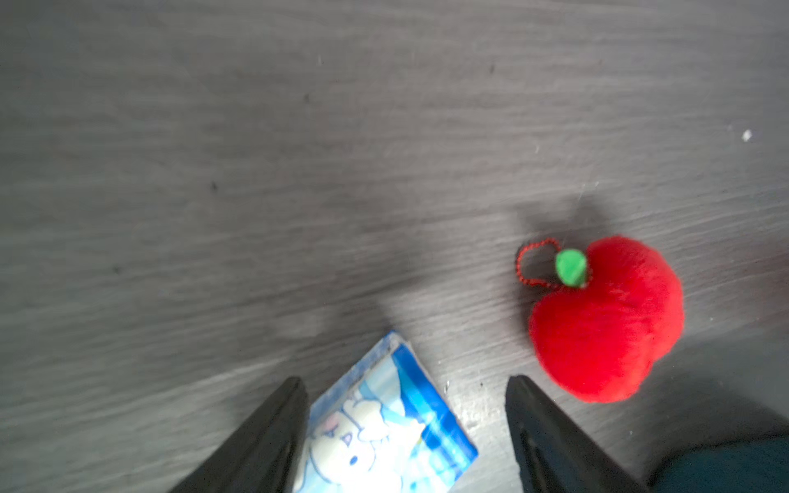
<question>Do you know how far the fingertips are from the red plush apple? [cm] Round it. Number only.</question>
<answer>9</answer>
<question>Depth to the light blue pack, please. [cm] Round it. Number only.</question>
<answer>9</answer>
